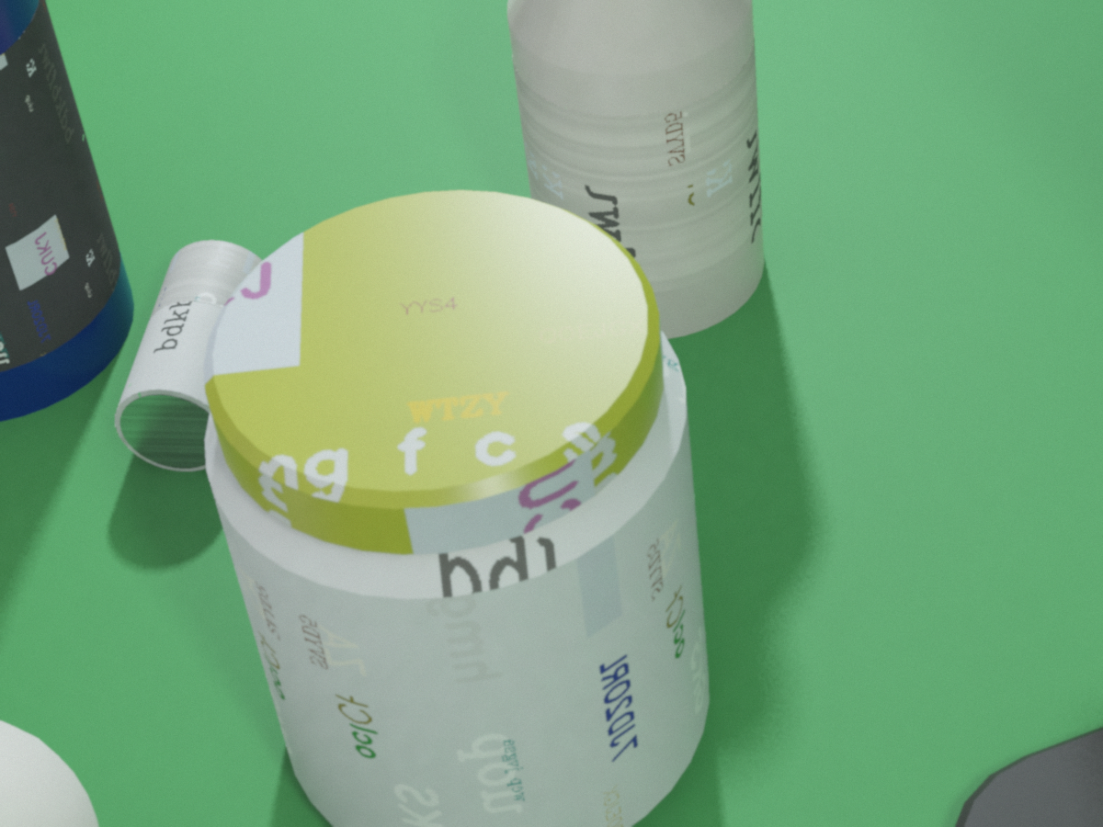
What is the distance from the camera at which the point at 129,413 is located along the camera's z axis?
52.1 cm

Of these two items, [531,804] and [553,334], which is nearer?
[553,334]

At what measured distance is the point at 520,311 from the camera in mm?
403

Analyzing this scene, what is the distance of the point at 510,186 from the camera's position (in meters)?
0.594

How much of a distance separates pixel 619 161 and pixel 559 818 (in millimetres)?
151

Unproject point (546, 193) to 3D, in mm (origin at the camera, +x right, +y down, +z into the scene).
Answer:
(-1, -49, 532)

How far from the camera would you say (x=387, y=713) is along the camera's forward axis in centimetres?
41.0

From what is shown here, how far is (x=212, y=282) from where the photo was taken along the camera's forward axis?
0.539 m

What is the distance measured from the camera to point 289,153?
61.2 cm

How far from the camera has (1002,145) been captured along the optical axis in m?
0.586

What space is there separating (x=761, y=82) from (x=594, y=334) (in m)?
0.233

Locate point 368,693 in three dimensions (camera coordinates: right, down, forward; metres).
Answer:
(-0.032, 0.048, 0.408)

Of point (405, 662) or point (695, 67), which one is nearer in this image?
point (405, 662)

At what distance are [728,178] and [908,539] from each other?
90 millimetres

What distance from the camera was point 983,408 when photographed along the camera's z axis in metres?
0.523

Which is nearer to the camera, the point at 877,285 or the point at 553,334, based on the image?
the point at 553,334

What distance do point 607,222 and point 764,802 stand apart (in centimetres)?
14.0
